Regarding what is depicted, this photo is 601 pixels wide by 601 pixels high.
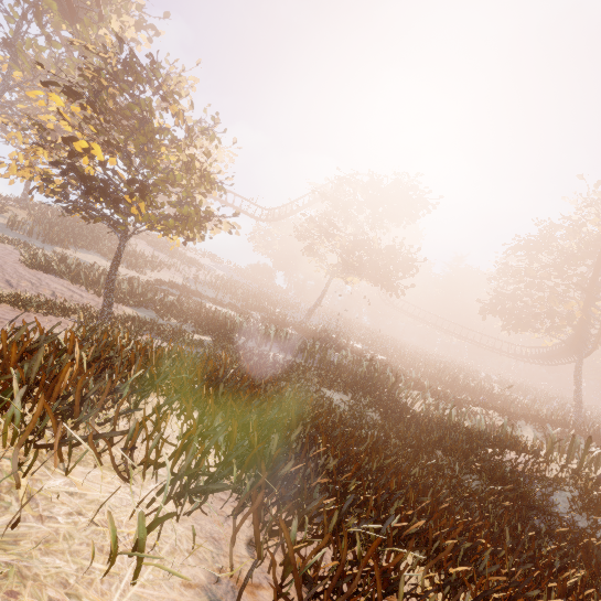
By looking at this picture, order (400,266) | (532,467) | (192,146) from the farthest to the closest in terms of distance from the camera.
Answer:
(400,266) > (192,146) > (532,467)

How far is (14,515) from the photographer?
1.40 meters

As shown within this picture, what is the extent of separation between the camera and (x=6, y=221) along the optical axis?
90.4 ft

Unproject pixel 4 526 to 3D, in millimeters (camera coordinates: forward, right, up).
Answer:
(1413, -1198, -916)

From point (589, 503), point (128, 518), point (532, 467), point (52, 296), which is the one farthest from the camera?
point (52, 296)

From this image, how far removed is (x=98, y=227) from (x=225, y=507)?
4193cm

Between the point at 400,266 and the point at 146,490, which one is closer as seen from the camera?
the point at 146,490

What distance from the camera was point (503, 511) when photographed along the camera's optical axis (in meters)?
6.36

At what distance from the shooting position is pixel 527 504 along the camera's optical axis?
6804mm

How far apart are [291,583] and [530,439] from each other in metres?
21.5

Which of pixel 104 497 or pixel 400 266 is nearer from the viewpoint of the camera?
pixel 104 497

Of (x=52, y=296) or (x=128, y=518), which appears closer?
(x=128, y=518)

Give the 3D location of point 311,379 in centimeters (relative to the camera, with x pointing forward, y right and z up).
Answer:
(1032, 32, -233)

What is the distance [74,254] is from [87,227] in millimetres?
12875

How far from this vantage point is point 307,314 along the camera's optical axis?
31591 mm

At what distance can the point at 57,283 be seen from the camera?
13.3 m

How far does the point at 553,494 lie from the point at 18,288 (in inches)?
610

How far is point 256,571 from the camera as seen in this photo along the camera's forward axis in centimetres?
189

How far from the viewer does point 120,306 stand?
44.8 feet

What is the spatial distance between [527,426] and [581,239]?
18735 mm

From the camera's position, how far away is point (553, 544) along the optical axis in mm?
5817

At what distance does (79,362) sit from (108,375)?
0.27 meters

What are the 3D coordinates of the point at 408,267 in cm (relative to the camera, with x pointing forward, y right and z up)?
(2938, 895, 275)
